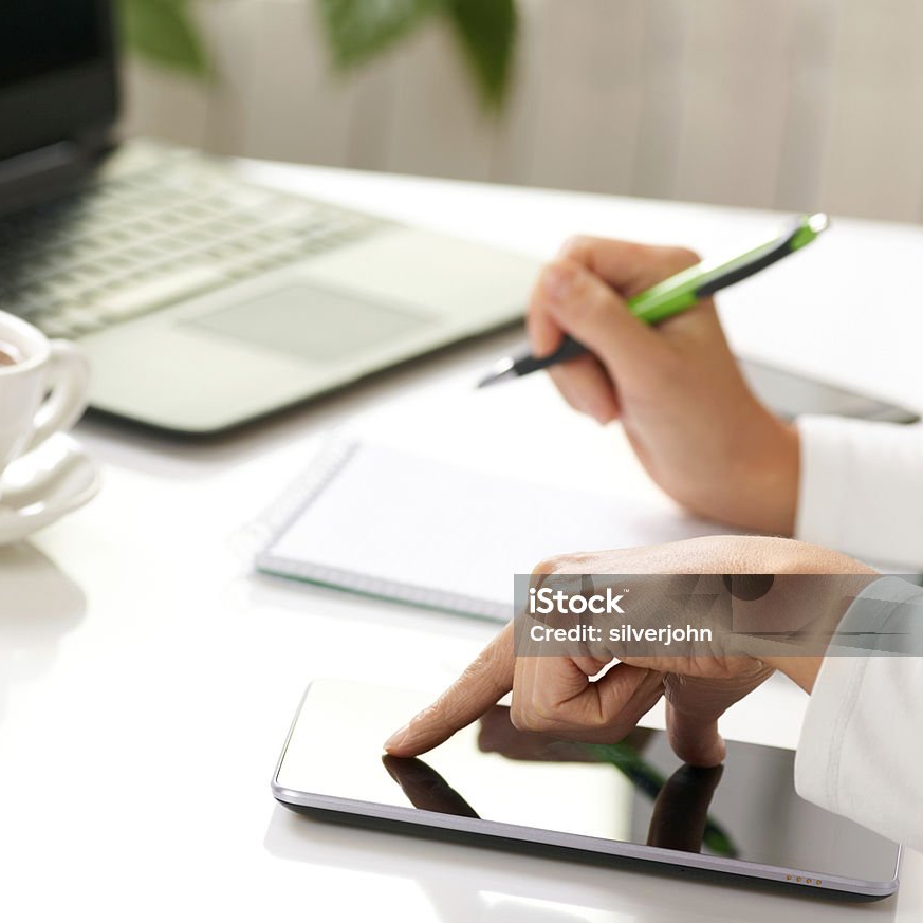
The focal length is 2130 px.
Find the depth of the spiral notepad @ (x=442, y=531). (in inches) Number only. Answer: 29.2
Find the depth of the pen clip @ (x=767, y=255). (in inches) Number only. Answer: 31.5
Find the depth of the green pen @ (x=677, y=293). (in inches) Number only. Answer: 31.9
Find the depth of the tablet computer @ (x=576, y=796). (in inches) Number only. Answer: 23.7
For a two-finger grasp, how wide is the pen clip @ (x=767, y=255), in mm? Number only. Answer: 8
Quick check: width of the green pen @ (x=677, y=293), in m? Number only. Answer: 0.013
